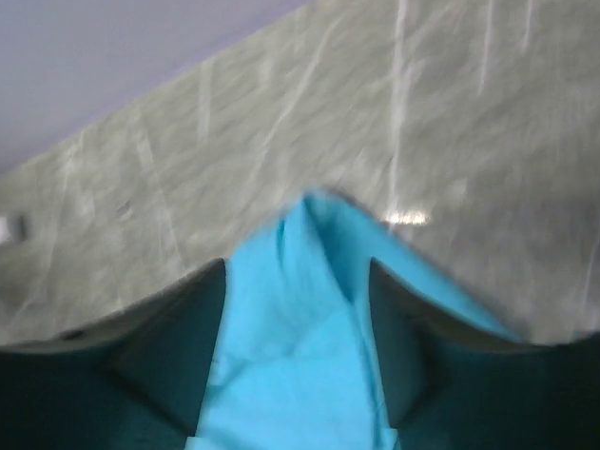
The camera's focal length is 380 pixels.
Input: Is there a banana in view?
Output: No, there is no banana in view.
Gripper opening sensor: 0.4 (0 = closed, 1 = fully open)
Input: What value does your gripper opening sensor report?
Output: My gripper opening sensor reports 0.4.
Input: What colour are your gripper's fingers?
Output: Black or very dark
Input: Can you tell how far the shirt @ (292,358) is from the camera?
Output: 25.5 cm
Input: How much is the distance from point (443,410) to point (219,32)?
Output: 26.5 cm
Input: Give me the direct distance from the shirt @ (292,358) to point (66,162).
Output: 31.1 cm
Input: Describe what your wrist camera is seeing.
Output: A crumpled piece of bright blue fabric lies between two dark gripper fingers, on a greyish, shiny surface with streaky reflections.
